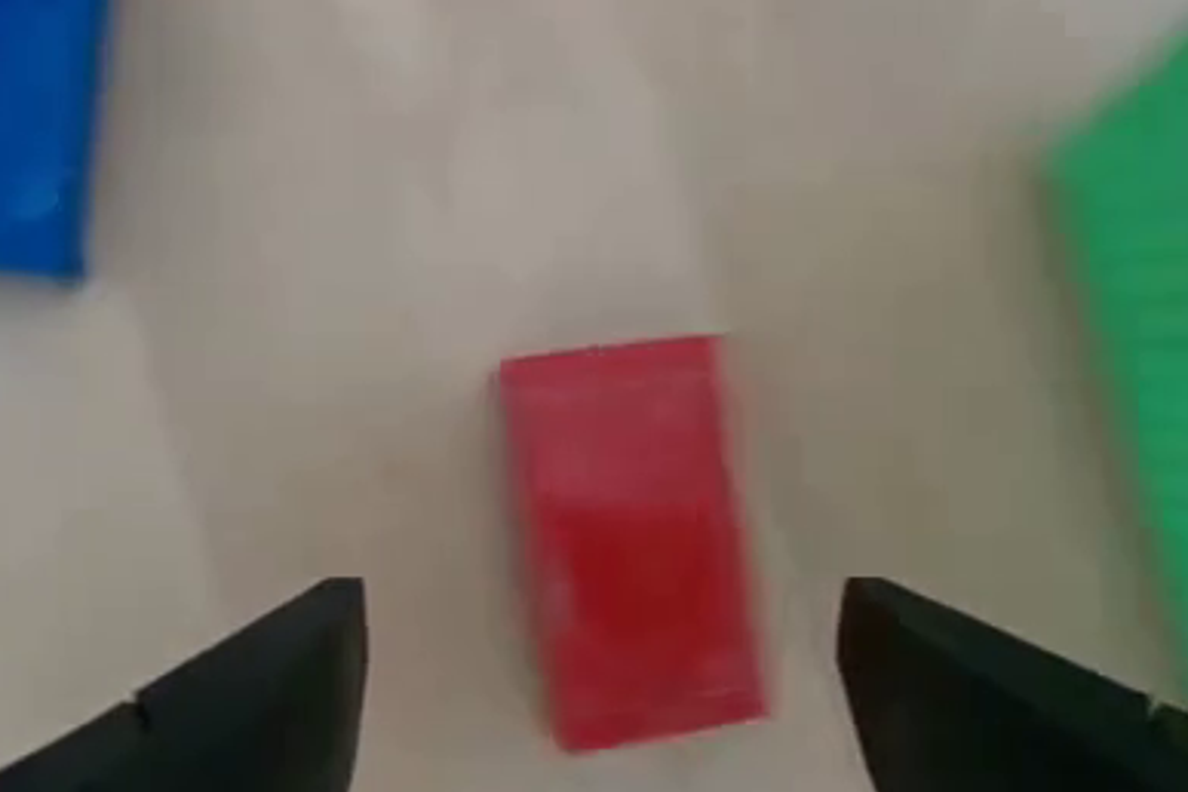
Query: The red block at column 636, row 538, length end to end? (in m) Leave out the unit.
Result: 0.062
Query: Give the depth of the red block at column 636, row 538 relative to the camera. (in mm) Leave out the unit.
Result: 153
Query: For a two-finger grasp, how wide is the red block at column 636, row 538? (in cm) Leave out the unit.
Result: 3.5
